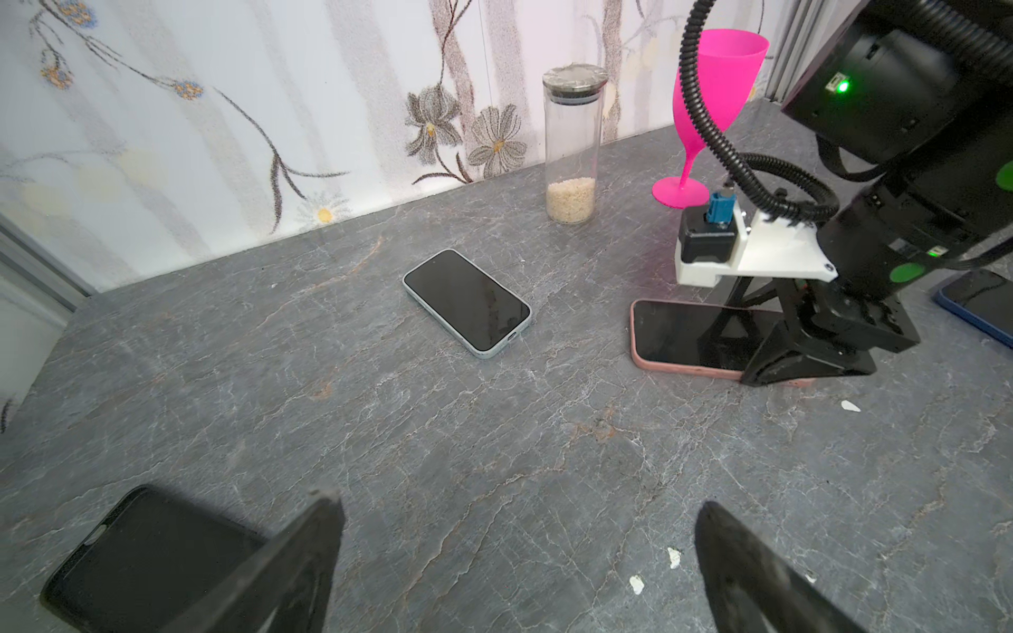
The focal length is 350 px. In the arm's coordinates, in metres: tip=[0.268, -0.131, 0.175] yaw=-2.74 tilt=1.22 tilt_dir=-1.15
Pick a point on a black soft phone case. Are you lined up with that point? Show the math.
Black soft phone case: pixel (163, 548)
Spot straight below the gripper: (533, 601)
Offset right in the image ≈ -0.262 m
Offset up in the image ≈ 0.034 m
Image right, in the arm's axes = (cos(yaw), sin(yaw)) = (cos(-2.74), sin(-2.74)) = (-0.920, -0.391)
Image up, in the arm's axes = (-sin(yaw), cos(yaw)) = (0.391, -0.920)
Move = offset right × image right + offset up × image up = -0.262 × (-0.920, -0.391) + 0.034 × (0.391, -0.920) = (0.254, 0.071) m
New position = tip + move = (0.268, -0.131) + (0.254, 0.071) = (0.522, -0.060) m
Distance to move = √(0.254² + 0.071²) = 0.264 m
Lined up (within 0.02 m)? 0.264 ≥ 0.02, so no
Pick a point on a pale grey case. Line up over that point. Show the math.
Pale grey case: pixel (483, 354)
Spot straight below the gripper: (533, 601)
Offset right in the image ≈ -0.039 m
Offset up in the image ≈ 0.173 m
Image right, in the arm's axes = (cos(yaw), sin(yaw)) = (cos(-2.74), sin(-2.74)) = (-0.920, -0.391)
Image up, in the arm's axes = (-sin(yaw), cos(yaw)) = (0.391, -0.920)
Move = offset right × image right + offset up × image up = -0.039 × (-0.920, -0.391) + 0.173 × (0.391, -0.920) = (0.104, -0.144) m
New position = tip + move = (0.268, -0.131) + (0.104, -0.144) = (0.372, -0.275) m
Distance to move = √(0.104² + (-0.144)²) = 0.178 m
Lined up before the move (within 0.02 m)? 0.178 ≥ 0.02, so no
